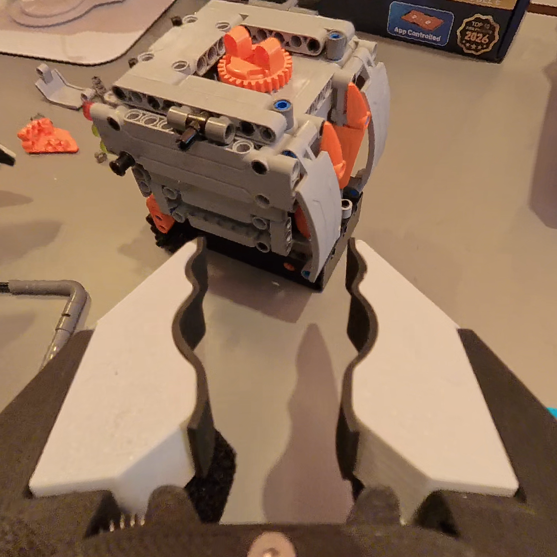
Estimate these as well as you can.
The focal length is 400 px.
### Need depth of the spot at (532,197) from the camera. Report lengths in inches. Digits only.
9.8

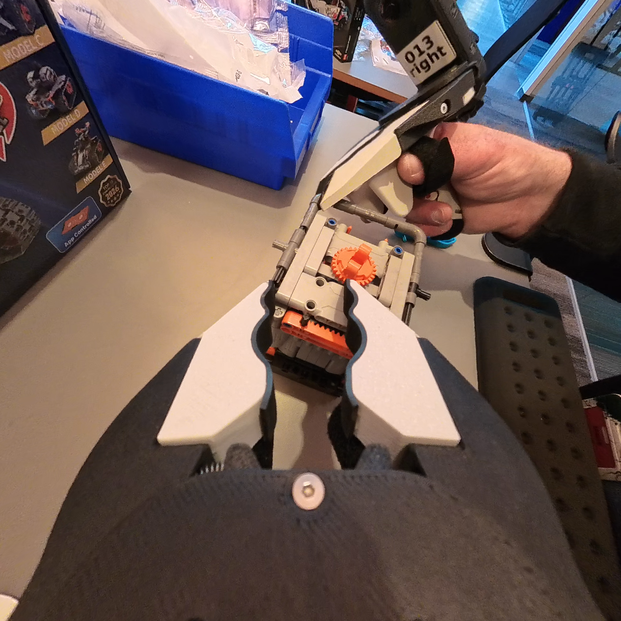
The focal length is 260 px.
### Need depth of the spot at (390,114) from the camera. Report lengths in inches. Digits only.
8.5

